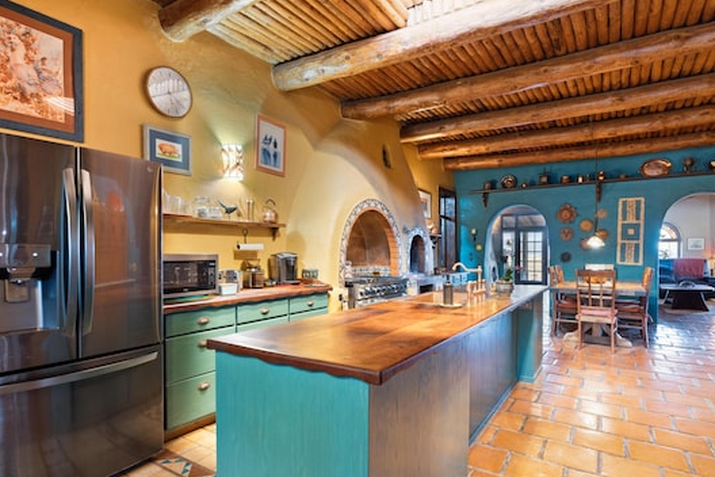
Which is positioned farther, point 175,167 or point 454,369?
point 175,167

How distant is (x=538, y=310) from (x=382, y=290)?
1.84m

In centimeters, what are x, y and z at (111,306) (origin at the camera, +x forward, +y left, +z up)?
(226, 142, -40)

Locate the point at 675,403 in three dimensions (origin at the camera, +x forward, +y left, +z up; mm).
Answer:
(3185, -2704, -1403)

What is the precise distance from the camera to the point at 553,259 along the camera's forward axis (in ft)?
26.2

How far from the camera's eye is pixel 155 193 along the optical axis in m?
2.53

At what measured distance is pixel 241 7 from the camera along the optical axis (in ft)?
9.77

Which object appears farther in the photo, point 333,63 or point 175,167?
point 333,63

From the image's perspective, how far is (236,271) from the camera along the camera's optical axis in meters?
3.51

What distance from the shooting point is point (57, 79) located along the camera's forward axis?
270 cm

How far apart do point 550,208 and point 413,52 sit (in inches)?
232

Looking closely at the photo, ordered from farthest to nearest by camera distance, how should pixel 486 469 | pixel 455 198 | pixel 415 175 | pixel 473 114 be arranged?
pixel 455 198 > pixel 415 175 > pixel 473 114 > pixel 486 469

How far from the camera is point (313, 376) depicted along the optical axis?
1390 millimetres

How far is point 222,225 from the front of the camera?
3.72 metres

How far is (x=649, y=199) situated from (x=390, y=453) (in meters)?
8.07

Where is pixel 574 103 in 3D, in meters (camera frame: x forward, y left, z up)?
(5.29, -2.94, 1.81)

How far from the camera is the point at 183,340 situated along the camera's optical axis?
2.74 m

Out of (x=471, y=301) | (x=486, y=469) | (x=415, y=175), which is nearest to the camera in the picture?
(x=486, y=469)

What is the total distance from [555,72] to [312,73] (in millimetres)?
2555

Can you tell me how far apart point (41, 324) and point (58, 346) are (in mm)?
143

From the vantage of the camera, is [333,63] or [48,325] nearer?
[48,325]

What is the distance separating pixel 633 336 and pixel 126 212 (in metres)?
6.83

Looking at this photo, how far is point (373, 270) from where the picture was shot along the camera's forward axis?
590 centimetres
